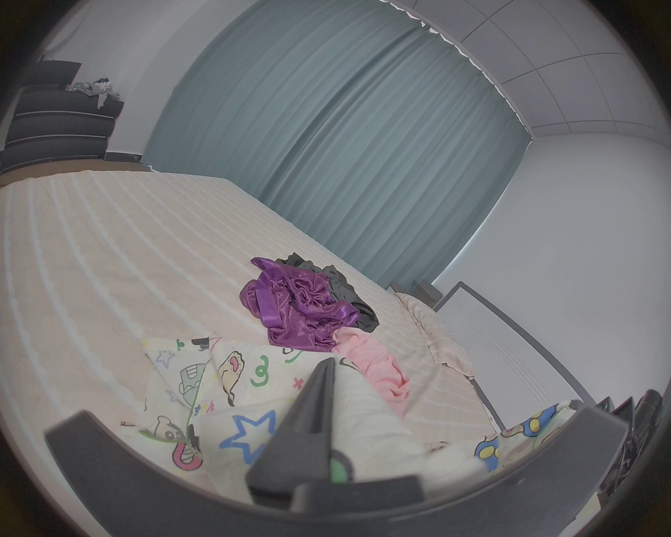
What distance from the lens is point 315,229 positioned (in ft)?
4.861

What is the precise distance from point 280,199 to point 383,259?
1029 millimetres

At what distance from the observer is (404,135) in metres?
1.216

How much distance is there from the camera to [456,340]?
1043mm

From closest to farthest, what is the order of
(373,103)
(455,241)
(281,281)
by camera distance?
(281,281) → (373,103) → (455,241)

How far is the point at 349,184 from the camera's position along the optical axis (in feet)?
4.457

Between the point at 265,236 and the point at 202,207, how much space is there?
0.273m

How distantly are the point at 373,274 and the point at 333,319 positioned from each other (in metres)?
1.292

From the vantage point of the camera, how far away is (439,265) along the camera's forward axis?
166.2 centimetres

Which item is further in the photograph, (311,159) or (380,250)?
(380,250)

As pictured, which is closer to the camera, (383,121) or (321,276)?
(321,276)

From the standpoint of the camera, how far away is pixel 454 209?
1447 mm

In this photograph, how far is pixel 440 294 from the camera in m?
1.507

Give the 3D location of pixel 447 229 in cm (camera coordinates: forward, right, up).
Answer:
(152.2, 106.6, 36.0)

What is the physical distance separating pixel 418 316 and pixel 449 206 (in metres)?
1.073

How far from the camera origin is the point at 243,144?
1.230 meters

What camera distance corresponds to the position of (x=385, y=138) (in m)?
1.225

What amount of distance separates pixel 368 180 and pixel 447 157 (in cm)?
76.5

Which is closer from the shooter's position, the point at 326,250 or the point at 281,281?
the point at 281,281

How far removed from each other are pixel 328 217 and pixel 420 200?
81.2cm

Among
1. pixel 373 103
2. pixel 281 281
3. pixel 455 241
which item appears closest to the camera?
pixel 281 281

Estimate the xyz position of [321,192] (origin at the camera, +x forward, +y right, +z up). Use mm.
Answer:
(1375, -102, 603)

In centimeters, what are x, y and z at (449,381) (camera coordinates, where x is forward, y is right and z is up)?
(64.3, 51.7, -50.9)
